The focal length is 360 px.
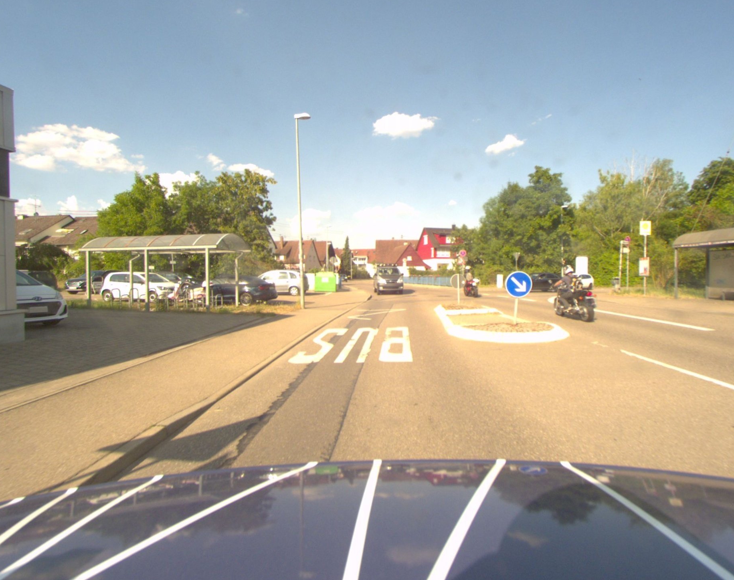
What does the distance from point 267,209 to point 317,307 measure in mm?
23647

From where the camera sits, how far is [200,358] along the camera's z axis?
23.9 feet

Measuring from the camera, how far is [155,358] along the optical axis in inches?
287

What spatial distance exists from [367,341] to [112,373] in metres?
5.00

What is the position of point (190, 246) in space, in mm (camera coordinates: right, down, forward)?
(-6508, -1642, 13719)

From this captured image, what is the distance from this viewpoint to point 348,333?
10274 mm

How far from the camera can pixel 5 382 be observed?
5.47 m

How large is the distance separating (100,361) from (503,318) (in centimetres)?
1105

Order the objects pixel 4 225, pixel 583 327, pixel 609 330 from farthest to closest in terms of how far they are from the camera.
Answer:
pixel 583 327
pixel 609 330
pixel 4 225

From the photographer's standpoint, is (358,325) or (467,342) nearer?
(467,342)

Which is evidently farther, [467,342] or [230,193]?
[230,193]

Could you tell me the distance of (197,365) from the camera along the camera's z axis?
6.74 m

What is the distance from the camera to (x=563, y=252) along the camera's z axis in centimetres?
3565

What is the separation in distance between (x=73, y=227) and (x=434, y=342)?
6933 cm

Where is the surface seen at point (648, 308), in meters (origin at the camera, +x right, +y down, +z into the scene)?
(10.99, 0.68, 13.87)

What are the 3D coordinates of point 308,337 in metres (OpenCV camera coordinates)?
(-1.51, 1.21, 9.64)

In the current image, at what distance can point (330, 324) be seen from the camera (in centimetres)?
1200

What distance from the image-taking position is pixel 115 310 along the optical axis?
13.8m

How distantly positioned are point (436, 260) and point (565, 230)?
1310 inches

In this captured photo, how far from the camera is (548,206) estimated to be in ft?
116

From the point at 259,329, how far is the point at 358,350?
416cm

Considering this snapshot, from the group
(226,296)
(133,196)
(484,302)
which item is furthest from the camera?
(133,196)

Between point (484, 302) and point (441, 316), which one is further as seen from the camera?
point (484, 302)
